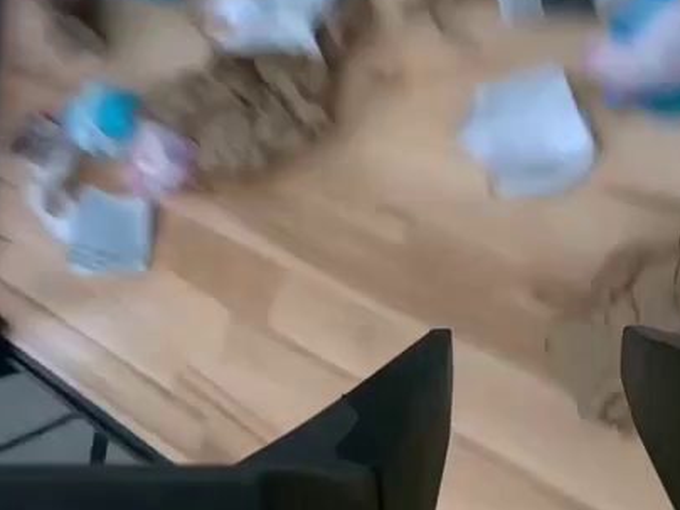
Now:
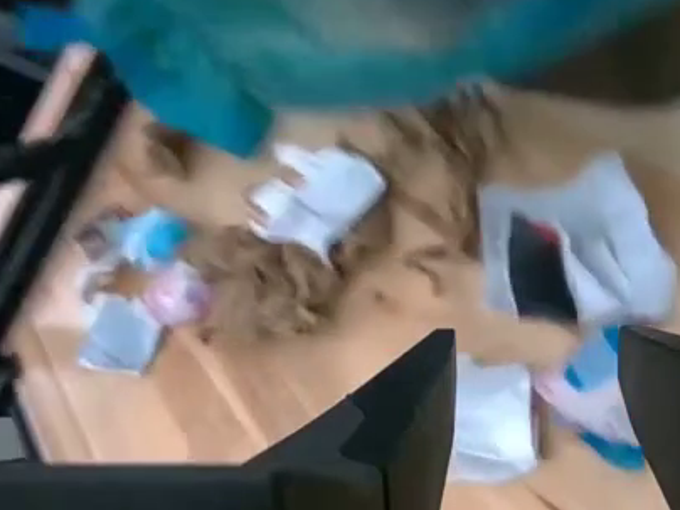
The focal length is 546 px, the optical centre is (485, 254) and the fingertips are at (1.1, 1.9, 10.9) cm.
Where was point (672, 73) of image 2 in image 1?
out of view
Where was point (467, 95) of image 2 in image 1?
out of view
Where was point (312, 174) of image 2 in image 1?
out of view
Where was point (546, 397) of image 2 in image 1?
[589, 80]
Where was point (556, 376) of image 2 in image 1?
[597, 47]
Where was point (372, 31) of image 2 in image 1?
out of view
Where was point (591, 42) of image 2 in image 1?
out of view
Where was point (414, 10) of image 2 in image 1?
out of view
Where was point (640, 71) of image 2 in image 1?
out of view
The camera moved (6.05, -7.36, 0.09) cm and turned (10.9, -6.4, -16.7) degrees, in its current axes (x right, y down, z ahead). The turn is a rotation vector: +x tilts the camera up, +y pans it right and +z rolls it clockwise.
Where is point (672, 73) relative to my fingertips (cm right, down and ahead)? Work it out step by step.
In image 1: out of view, so can't triangulate
Depth ≈ 22.8 cm
Right of the camera = (x − centre x) × depth / focal length = (672 − 485) × 22.8 / 546 = 7.8 cm
Down from the camera = (y − centre y) × depth / focal length = (73 − 254) × 22.8 / 546 = -7.6 cm
From the fingertips = (right, down, depth) − fingertips = (7.8, -7.6, 22.8) − (1.1, 1.9, 10.9) = (6.7, -9.5, 11.9) cm
Is that point where the fingertips would close? no
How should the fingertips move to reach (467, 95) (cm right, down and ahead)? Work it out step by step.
In image 1: out of view, so can't triangulate
Depth ≈ 30.1 cm
Right of the camera = (x − centre x) × depth / focal length = (467 − 485) × 30.1 / 546 = -1.0 cm
Down from the camera = (y − centre y) × depth / focal length = (95 − 254) × 30.1 / 546 = -8.8 cm
From the fingertips = (right, down, depth) − fingertips = (-1.0, -8.8, 30.1) − (1.1, 1.9, 10.9) = (-2.1, -10.7, 19.2) cm
Is that point where the fingertips would close? no
